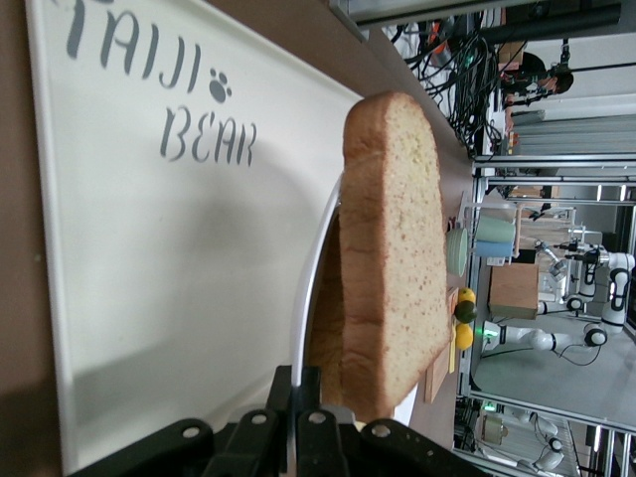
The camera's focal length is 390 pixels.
> camera to the bear-printed tray at pixel 178,269 distance pls
(in m)
Around 0.224 m.
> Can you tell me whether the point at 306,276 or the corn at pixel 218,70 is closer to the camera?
I don't see the corn anywhere in the frame.
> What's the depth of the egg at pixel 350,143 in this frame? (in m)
I can't find the egg in this picture.
> Estimate, in the real 3D scene, the distance from the point at 276,302 to the point at 227,37. (in m)
I get 0.196 m.
